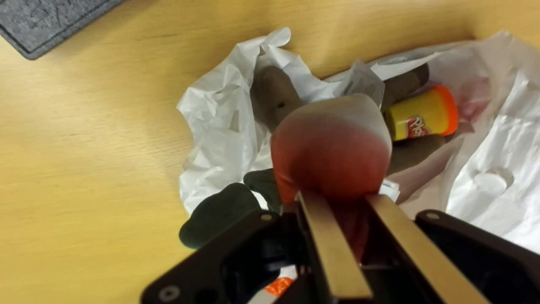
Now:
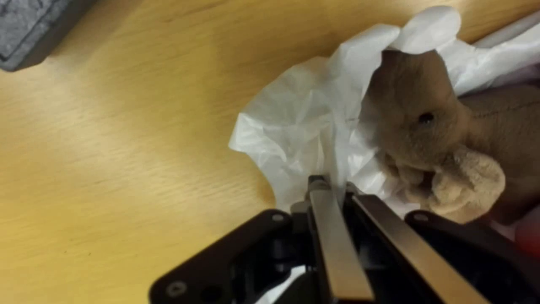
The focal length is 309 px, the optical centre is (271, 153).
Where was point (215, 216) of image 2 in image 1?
[157, 168]
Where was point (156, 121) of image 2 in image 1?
[122, 99]
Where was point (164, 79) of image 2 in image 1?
[130, 73]
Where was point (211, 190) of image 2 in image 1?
[156, 149]
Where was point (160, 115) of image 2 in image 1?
[125, 96]
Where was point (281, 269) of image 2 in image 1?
on the gripper
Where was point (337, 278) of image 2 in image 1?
on the gripper
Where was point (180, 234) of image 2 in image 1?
[130, 178]
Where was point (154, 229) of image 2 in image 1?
[110, 172]
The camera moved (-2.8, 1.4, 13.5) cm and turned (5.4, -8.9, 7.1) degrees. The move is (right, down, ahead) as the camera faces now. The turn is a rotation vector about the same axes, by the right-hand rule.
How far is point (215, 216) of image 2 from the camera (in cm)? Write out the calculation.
Same point in image 1: (157, 168)
Lens distortion: small
With the camera's turn undone = (157, 168) rotated by (-5.4, 8.9, -7.1) degrees = (212, 207)
Shift in y = 207 - 216 = -9 px, too small to triangulate
Estimated depth: about 27.7 cm
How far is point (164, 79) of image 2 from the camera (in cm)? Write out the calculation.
Same point in image 1: (130, 73)
Lens distortion: small
With the camera's turn undone = (130, 73) rotated by (-5.4, 8.9, -7.1) degrees = (180, 121)
Shift in y = 121 - 79 = 42 px
Pixels from centre = 121 - 153 = -32 px
Depth = (focal length * move down - pixels from centre * move ahead) / shift = (309 * 1.4 - (-32) * 13.5) / 42 = (432.6 - (-432)) / 42 = 864.6 / 42 = 20.6 cm
